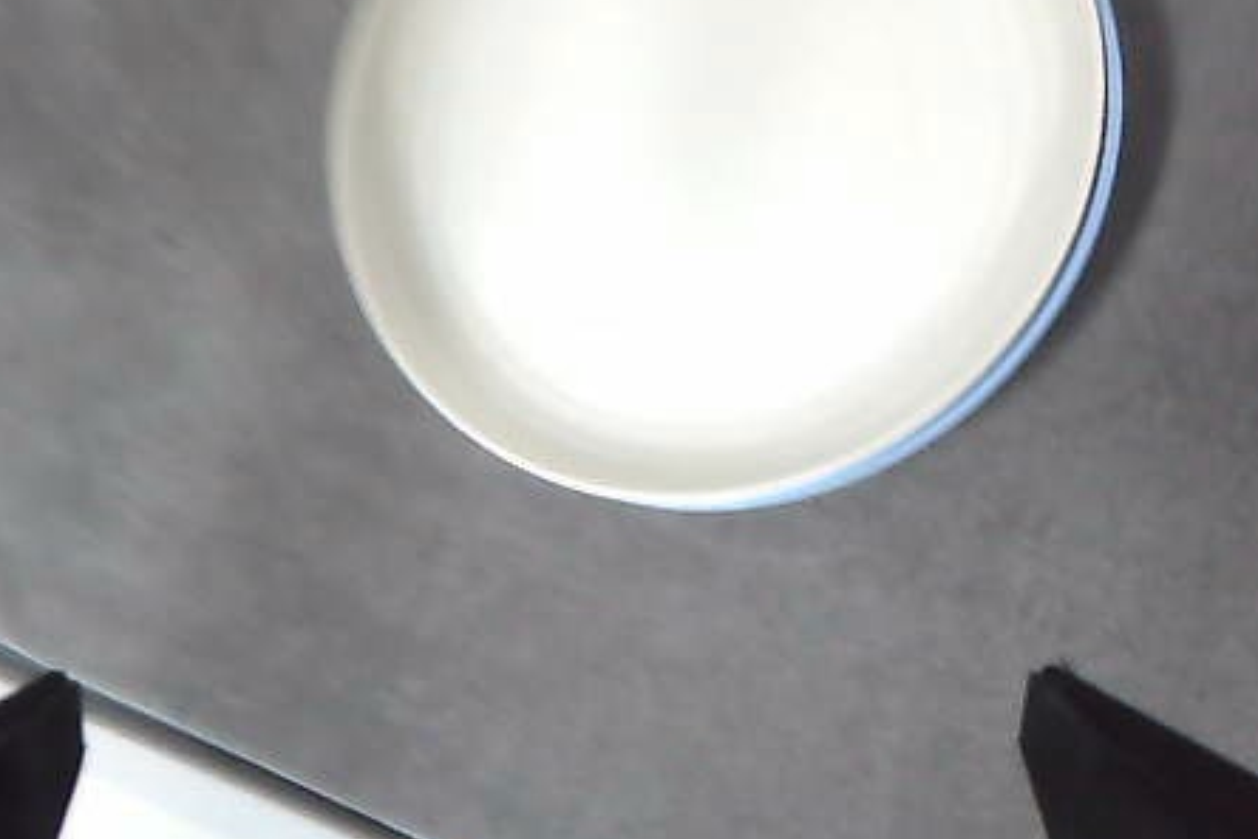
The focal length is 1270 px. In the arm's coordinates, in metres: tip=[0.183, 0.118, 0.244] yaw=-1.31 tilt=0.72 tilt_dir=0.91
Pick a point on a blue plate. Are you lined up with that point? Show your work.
Blue plate: pixel (1114, 92)
Going straight down, the gripper lands at: (968, 672)
Gap right in the picture ≈ 0.044 m
Gap up in the picture ≈ 0.136 m
Picture right, in the arm's axes = (cos(yaw), sin(yaw)) = (cos(-1.31), sin(-1.31)) = (0.258, -0.966)
Picture up, in the arm's axes = (-sin(yaw), cos(yaw)) = (0.966, 0.258)
Move = gap right * picture right + gap up * picture up = 0.044 * (0.258, -0.966) + 0.136 * (0.966, 0.258) = (0.143, -0.007) m
Target = tip + move = (0.183, 0.118) + (0.143, -0.007) = (0.326, 0.111) m
Distance to move = sqrt(0.143^2 + (-0.007)^2) = 0.143 m
Lined up (within 0.02 m)? 0.143 >= 0.02, so no
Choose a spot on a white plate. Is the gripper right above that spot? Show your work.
White plate: pixel (715, 111)
Going straight down, the gripper lands at: (968, 672)
Gap right in the picture ≈ -0.058 m
Gap up in the picture ≈ 0.151 m
Picture right, in the arm's axes = (cos(yaw), sin(yaw)) = (cos(-1.31), sin(-1.31)) = (0.258, -0.966)
Picture up, in the arm's axes = (-sin(yaw), cos(yaw)) = (0.966, 0.258)
Move = gap right * picture right + gap up * picture up = -0.058 * (0.258, -0.966) + 0.151 * (0.966, 0.258) = (0.131, 0.095) m
Target = tip + move = (0.183, 0.118) + (0.131, 0.095) = (0.314, 0.213) m
Distance to move = sqrt(0.131^2 + 0.095^2) = 0.162 m
Lined up (within 0.02 m)? 0.162 >= 0.02, so no
